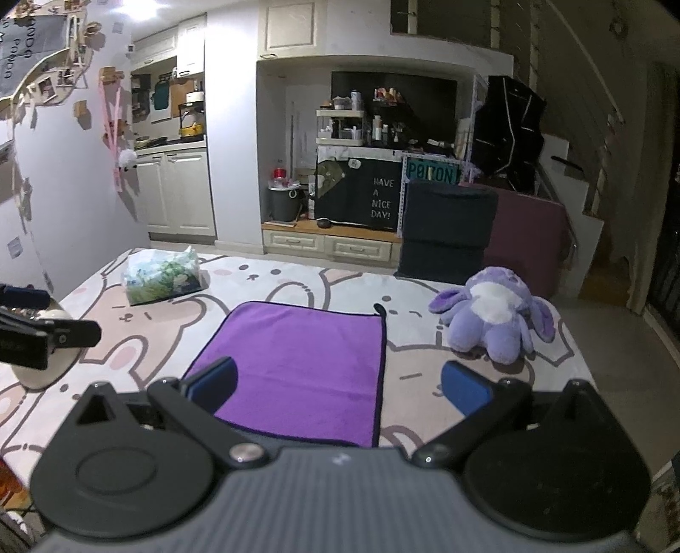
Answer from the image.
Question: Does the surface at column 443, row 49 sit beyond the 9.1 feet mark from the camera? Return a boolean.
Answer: false

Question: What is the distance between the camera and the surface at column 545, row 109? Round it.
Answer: 5 feet

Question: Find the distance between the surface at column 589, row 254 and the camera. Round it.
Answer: 6 feet

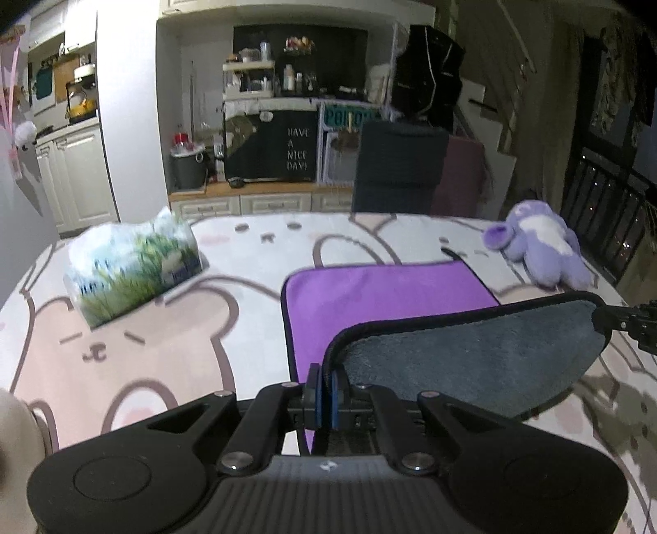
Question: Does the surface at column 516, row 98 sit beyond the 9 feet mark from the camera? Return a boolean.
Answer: false

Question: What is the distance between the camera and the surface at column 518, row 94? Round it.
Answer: 5 feet

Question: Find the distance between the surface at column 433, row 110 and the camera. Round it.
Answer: 5 feet

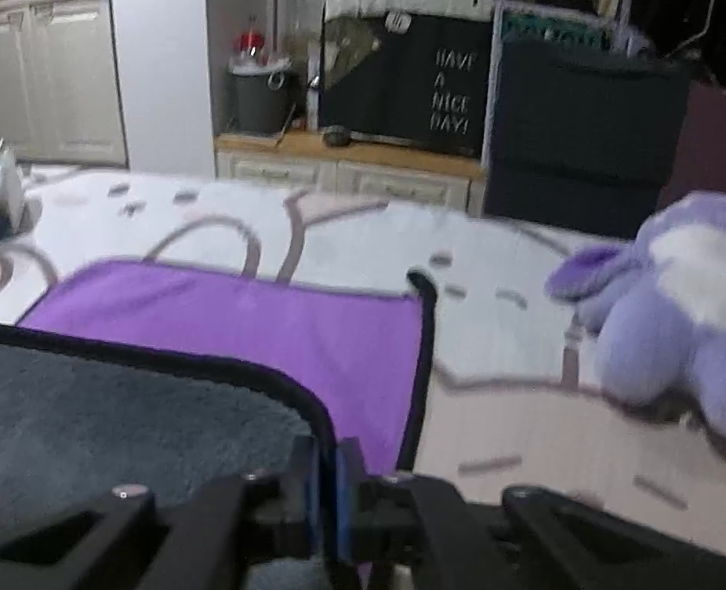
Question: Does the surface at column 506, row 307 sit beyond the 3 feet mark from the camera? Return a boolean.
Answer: false

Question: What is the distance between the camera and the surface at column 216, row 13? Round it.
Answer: 6 feet

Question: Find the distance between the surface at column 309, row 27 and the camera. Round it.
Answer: 8 feet

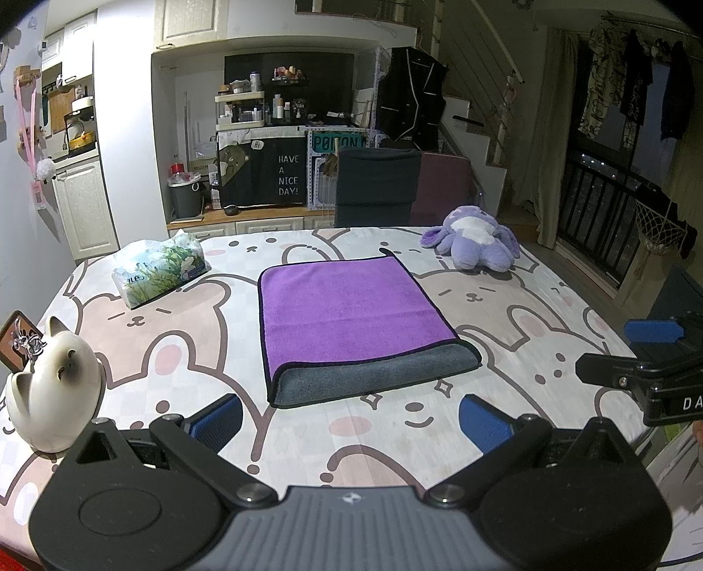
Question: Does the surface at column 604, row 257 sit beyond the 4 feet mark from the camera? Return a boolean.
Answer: true

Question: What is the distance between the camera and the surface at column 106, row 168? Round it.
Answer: 5 feet

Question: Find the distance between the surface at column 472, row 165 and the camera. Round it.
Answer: 7 feet

